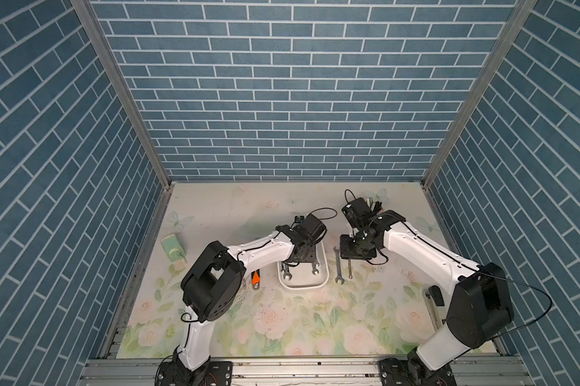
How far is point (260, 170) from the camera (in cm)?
122.7
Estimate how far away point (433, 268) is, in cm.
51.4
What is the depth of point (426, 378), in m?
0.655
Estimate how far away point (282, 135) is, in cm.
108.4
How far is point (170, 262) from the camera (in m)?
0.971
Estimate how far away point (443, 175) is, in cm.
116.0
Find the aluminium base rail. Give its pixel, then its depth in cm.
(346, 378), 76.3 cm
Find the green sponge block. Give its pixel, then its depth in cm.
(173, 248), 93.5 cm
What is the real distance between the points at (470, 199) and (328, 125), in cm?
57.9
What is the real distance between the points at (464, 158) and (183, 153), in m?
1.109
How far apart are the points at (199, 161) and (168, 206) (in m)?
0.230
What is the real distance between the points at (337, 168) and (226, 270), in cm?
83.6
